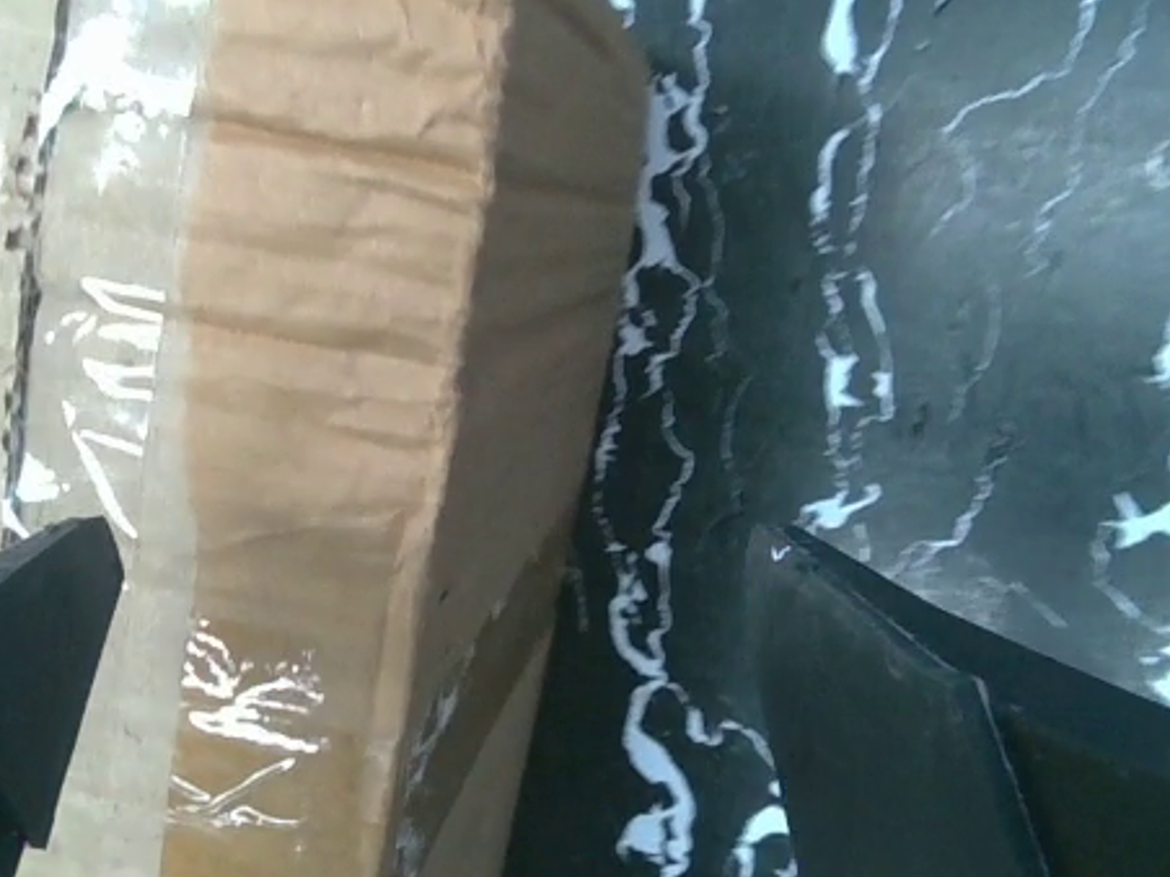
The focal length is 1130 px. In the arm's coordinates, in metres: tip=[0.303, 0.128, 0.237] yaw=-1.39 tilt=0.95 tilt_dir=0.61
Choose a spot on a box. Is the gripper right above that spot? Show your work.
Box: pixel (190, 138)
Going straight down, the gripper lands at: (804, 448)
Offset right in the image ~ -0.039 m
Offset up in the image ~ 0.058 m
Image right, in the arm's axes = (cos(yaw), sin(yaw)) = (cos(-1.39), sin(-1.39)) = (0.180, -0.984)
Image up, in the arm's axes = (-sin(yaw), cos(yaw)) = (0.984, 0.180)
Move = offset right * image right + offset up * image up = -0.039 * (0.180, -0.984) + 0.058 * (0.984, 0.180) = (0.050, 0.049) m
New position = tip + move = (0.303, 0.128) + (0.050, 0.049) = (0.353, 0.177) m
Length of the move = sqrt(0.050**2 + 0.049**2) = 0.070 m
Lined up (within 0.02 m)? 0.070 >= 0.02, so no
